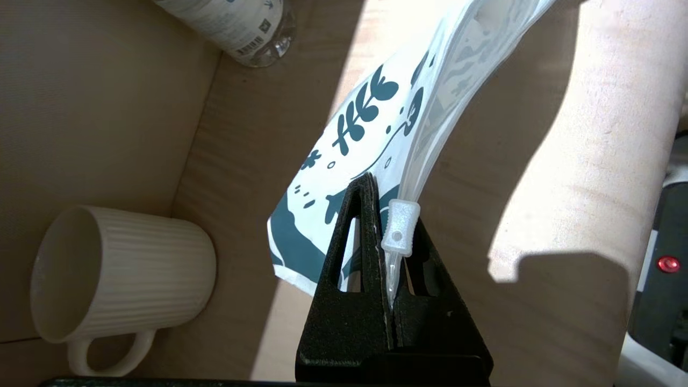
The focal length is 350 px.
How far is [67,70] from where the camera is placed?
9.43 inches

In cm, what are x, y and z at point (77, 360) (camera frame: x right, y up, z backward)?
(-18.1, -11.0, -23.7)

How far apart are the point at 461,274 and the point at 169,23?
0.976ft

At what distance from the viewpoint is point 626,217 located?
18.3 cm

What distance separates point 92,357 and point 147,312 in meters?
0.062

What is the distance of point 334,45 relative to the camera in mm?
291

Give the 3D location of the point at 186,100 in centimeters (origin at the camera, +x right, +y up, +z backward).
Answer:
(-14.5, 9.0, -32.2)

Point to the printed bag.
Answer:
[371, 107]

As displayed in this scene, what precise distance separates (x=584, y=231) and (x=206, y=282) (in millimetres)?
264

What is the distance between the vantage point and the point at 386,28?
27.2cm

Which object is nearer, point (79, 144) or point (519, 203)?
point (519, 203)

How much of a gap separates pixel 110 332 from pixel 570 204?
0.298 m

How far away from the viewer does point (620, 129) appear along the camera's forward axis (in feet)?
0.620

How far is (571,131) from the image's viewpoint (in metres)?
0.200

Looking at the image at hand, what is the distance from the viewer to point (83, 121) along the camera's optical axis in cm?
25.7

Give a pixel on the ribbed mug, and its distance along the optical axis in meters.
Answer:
(123, 274), 0.224 meters

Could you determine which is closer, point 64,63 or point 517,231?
point 517,231

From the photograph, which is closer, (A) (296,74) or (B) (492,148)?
(B) (492,148)

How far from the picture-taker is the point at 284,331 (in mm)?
255
